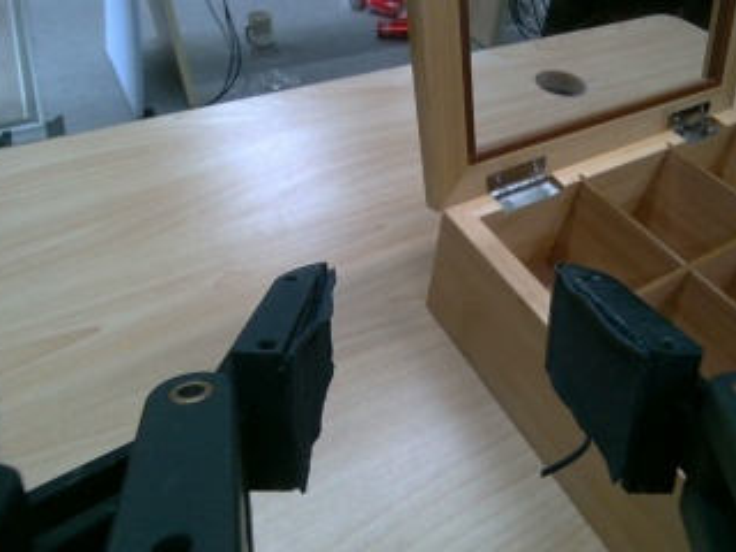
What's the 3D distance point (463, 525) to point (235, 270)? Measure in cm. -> 18.8 centimetres.
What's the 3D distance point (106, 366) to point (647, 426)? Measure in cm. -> 25.8 centimetres.
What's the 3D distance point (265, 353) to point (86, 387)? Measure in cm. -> 22.4 centimetres.
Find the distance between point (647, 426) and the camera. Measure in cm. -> 7.0 centimetres.
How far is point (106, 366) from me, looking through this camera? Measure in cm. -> 26.0 centimetres.
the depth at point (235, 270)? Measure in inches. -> 12.0 inches.
